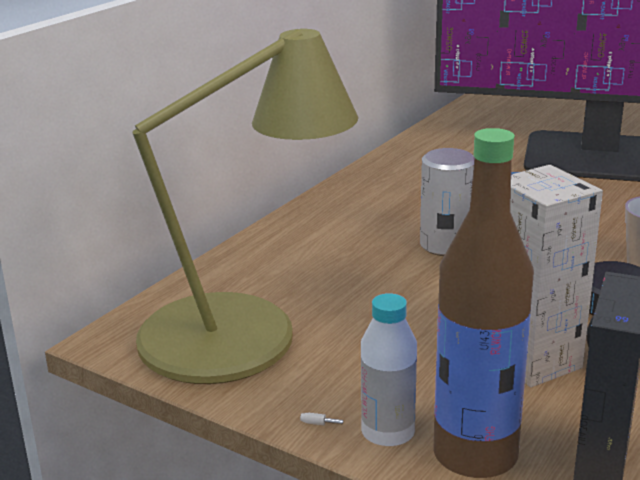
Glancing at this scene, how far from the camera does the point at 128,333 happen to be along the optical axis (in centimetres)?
107.1

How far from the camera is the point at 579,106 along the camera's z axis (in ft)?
5.623

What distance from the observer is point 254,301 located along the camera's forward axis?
1.091 meters

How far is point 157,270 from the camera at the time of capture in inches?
48.12

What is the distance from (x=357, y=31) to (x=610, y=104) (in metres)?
0.397

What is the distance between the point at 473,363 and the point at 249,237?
54.1 centimetres

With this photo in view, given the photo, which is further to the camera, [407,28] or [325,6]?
[407,28]

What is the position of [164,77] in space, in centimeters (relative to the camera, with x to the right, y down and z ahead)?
(-18.4, -19.2, 115.1)

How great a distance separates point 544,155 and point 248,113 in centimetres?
47.4

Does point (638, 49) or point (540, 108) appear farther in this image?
point (540, 108)

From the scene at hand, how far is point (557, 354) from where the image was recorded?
961 mm

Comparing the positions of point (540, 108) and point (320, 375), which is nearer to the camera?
point (320, 375)

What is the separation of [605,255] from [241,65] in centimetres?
54.1

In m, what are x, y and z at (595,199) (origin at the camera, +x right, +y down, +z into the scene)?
(0.255, -0.037, 0.901)

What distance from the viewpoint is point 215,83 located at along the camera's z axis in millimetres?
929

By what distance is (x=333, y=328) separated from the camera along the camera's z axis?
1.070m

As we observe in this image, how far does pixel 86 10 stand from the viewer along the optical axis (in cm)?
104.5
